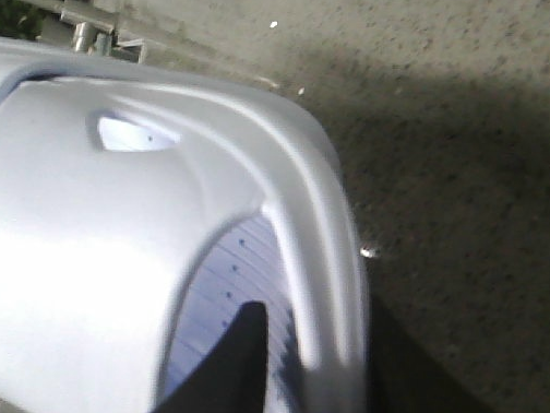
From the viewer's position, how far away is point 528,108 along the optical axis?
0.570 feet

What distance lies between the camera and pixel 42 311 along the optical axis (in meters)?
0.132

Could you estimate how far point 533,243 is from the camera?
0.533 ft

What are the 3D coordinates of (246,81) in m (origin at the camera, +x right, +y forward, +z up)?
(-0.022, 0.404, 0.095)

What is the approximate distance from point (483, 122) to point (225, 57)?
30.6 cm

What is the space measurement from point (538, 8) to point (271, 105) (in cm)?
10.8

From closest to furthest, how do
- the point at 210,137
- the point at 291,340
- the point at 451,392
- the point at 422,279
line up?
1. the point at 451,392
2. the point at 291,340
3. the point at 210,137
4. the point at 422,279

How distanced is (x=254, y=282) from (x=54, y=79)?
0.307 ft

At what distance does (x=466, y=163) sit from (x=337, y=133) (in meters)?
0.093

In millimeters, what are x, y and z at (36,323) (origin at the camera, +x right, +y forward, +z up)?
(-57, 133, -28)

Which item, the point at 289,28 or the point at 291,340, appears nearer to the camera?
the point at 291,340

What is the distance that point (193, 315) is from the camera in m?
0.136

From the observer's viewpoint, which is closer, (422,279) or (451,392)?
(451,392)

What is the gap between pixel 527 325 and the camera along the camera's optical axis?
0.522 ft

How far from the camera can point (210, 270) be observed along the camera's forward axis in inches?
5.46

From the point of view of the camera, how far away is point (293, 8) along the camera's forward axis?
35.6 cm

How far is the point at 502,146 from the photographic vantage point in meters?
0.180

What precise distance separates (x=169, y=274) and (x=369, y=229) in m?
0.134

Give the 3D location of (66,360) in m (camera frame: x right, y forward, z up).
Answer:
(-0.049, 0.130, -0.036)

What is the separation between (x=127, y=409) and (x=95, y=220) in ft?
0.142

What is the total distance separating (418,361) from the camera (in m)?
0.085

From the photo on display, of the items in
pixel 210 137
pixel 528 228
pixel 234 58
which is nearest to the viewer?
pixel 210 137

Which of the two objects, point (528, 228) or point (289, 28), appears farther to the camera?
point (289, 28)
